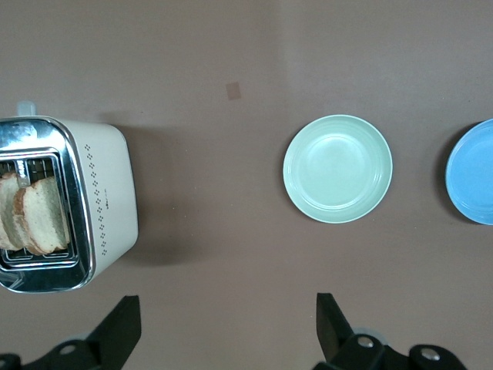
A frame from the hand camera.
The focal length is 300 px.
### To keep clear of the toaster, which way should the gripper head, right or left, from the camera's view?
Right

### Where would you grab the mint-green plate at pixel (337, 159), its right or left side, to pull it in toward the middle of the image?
Left

